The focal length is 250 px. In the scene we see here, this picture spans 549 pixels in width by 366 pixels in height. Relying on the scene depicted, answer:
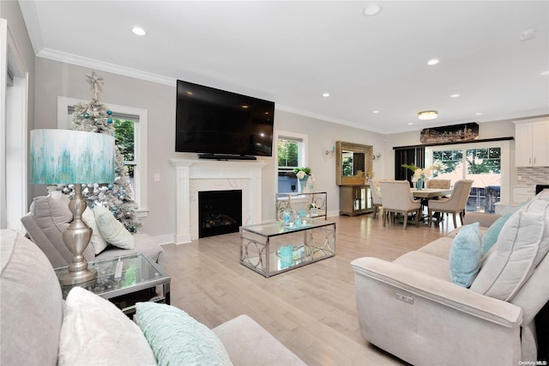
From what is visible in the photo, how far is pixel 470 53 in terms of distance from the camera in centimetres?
317

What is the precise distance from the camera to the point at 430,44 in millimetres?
2947

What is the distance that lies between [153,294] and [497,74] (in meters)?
5.35

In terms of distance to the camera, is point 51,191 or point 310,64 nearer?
point 51,191

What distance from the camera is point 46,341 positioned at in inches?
18.2

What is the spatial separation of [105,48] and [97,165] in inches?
106

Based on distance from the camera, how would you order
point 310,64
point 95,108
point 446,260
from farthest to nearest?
point 310,64, point 95,108, point 446,260

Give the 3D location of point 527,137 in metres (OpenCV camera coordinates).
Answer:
(5.96, -1.08, 5.86)

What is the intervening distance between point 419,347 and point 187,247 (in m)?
3.27

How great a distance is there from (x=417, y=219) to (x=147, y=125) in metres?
5.48

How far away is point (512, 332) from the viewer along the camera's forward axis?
1.08 m

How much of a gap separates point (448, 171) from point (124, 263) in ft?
28.2

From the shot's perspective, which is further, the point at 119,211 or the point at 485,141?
the point at 485,141

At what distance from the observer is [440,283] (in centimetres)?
129

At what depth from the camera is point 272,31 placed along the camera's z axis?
270cm

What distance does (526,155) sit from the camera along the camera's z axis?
586 centimetres

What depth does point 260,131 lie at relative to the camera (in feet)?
15.9

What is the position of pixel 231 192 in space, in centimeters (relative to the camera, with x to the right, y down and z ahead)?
(-84, 19, 483)

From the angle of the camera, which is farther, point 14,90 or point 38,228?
point 14,90

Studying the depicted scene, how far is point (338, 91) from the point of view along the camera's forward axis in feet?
15.2

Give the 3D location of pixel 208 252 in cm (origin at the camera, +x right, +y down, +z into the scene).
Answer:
(-95, 100, 360)

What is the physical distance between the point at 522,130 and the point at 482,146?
0.88 metres

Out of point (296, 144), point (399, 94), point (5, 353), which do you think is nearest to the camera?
point (5, 353)
